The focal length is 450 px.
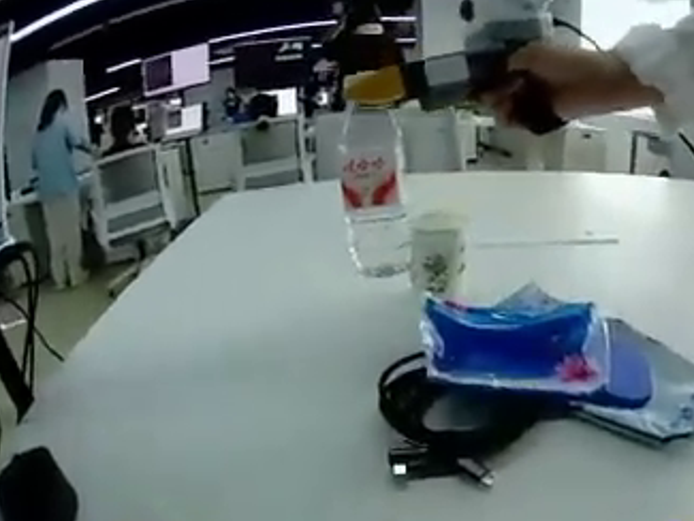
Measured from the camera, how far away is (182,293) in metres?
0.567

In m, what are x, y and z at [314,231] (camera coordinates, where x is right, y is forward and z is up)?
(-0.053, 0.739, 0.048)

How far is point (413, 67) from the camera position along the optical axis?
0.323 metres

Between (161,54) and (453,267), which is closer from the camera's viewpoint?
(453,267)

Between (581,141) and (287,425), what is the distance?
3596 mm

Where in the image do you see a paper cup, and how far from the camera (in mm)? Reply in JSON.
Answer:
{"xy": [438, 250], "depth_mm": 425}

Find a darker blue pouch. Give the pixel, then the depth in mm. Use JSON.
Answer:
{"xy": [656, 400], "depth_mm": 256}

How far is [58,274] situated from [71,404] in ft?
11.643

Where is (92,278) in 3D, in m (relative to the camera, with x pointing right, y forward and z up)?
(-2.109, 3.296, -0.047)

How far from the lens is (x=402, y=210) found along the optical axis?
368 mm

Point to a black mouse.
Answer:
[35, 500]

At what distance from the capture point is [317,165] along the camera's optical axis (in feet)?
4.424

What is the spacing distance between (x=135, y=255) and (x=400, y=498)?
367.5 cm

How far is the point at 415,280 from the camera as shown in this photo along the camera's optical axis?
0.455 meters

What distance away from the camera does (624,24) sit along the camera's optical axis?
124.18 inches

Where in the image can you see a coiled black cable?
(430, 421)

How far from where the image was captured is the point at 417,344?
38.0 cm

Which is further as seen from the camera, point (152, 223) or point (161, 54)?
point (161, 54)

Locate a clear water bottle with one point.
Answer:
(374, 203)

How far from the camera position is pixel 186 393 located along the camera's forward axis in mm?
353

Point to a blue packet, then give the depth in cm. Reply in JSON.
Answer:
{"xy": [515, 344], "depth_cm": 30.0}

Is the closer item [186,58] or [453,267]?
[453,267]

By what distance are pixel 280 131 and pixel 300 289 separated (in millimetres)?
2348
